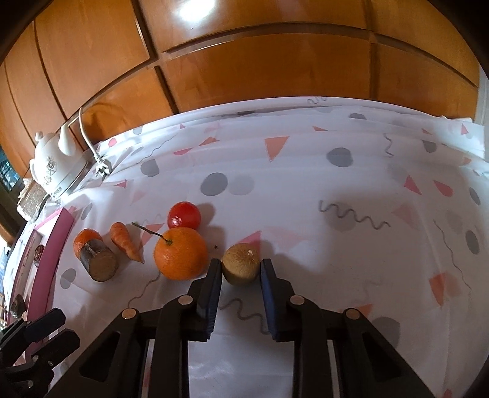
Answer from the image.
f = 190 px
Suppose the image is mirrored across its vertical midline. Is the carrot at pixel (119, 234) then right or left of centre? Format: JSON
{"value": "right"}
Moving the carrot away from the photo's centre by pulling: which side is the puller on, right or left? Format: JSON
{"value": "left"}
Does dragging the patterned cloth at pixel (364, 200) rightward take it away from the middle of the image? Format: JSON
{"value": "yes"}
